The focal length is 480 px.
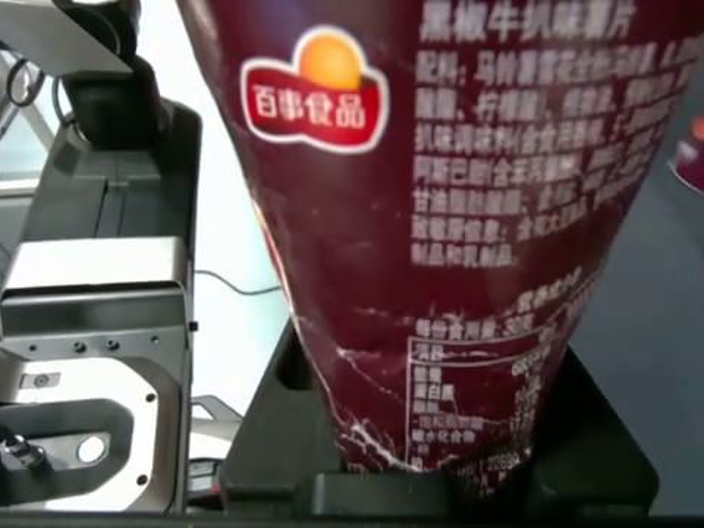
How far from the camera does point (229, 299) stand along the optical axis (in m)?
1.301

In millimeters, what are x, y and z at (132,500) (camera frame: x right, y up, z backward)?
(-137, -148, -305)

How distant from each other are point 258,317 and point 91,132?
86.6 cm

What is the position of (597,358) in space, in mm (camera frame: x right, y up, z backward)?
(132, -51, -254)

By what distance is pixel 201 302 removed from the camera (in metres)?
1.304

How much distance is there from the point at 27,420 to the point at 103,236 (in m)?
0.149

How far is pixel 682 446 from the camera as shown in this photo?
0.228 meters

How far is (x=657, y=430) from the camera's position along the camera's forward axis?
0.761 feet

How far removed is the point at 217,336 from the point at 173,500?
37.74 inches

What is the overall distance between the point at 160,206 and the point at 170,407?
179mm

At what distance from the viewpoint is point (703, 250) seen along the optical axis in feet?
1.015

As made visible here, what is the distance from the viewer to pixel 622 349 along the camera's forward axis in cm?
25.8

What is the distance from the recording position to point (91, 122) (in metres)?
0.429

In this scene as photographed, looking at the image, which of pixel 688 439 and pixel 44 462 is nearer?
pixel 688 439

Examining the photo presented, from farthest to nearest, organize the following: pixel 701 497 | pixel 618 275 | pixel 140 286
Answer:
pixel 140 286
pixel 618 275
pixel 701 497

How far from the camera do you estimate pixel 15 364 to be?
0.347m

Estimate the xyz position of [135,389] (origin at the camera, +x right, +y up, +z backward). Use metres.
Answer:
(-0.156, -0.091, -0.353)

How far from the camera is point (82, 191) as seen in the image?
430 mm

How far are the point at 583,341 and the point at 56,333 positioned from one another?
0.374m

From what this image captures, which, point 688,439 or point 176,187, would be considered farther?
point 176,187

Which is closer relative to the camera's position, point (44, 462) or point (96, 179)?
point (44, 462)

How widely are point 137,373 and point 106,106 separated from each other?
0.750 ft

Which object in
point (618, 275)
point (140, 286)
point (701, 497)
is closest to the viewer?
point (701, 497)
